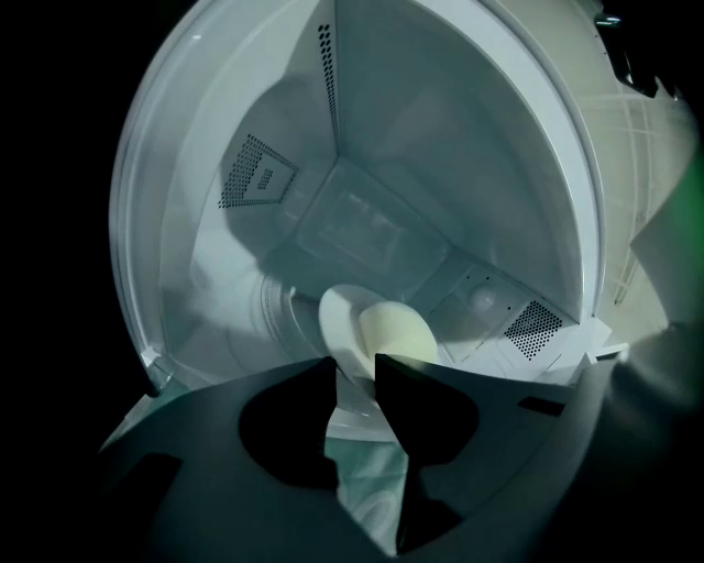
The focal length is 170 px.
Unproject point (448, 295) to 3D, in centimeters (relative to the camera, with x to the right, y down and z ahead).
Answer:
(16.8, 3.0, 27.3)

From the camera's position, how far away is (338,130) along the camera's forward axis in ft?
0.436

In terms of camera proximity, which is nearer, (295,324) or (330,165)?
(295,324)

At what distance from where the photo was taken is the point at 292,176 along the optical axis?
0.187 m

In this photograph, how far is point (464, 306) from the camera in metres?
0.231

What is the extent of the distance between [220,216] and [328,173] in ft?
0.637

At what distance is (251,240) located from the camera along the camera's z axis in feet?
0.521

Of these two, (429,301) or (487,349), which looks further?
(429,301)

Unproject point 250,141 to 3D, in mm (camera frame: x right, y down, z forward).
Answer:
(-67, -89, 78)

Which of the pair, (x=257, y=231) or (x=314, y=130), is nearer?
(x=314, y=130)

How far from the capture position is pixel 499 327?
0.166 meters

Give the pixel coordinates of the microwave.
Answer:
[440, 165]

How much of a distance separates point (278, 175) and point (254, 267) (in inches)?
4.04

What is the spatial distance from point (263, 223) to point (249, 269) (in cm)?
6.3

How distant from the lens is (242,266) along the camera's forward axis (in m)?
0.144

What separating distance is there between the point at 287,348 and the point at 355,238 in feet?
0.768

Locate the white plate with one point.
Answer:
[339,324]

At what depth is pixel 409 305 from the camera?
35.4 centimetres

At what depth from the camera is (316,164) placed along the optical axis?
203mm

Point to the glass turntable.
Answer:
[273, 308]
